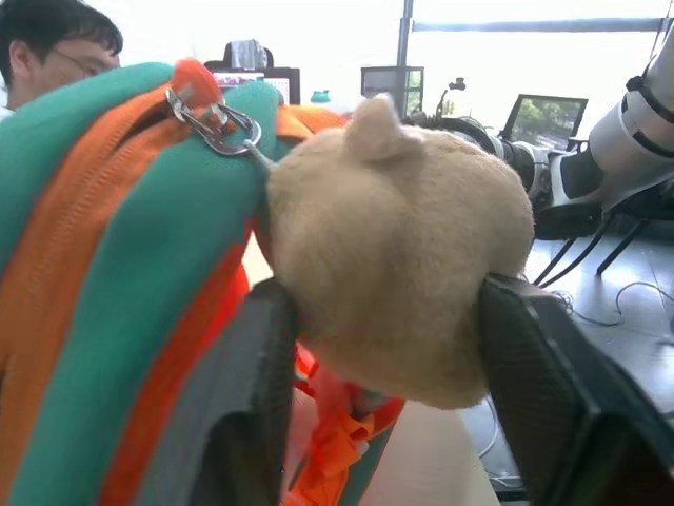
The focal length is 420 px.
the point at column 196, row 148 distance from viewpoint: 93 mm.
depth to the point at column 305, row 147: 102 mm.
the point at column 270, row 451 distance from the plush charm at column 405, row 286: 42 mm.
